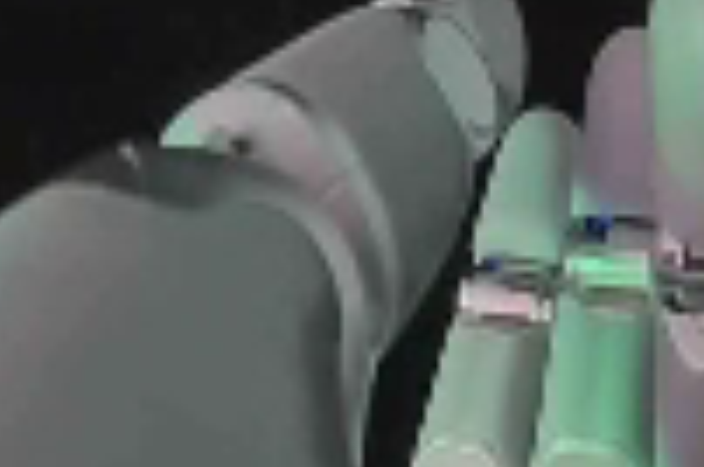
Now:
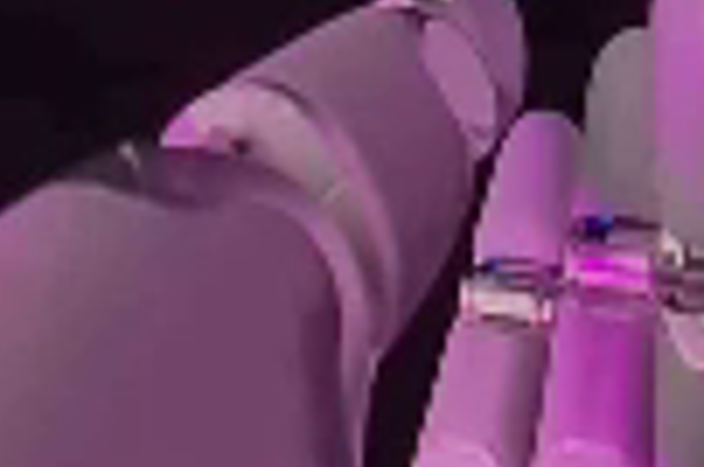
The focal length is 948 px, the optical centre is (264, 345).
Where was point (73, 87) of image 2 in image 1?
[76, 80]
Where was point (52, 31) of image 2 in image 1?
[58, 14]
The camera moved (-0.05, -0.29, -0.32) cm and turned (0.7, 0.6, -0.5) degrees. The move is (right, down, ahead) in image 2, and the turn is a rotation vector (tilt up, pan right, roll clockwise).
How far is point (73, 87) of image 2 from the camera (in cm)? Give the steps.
In image 1: (76, 80)
Lens distortion: too large to triangulate
Estimated depth ≈ 81.2 cm
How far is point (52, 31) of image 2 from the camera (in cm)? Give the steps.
In image 1: (58, 14)
Lens distortion: too large to triangulate
Estimated depth ≈ 83.8 cm
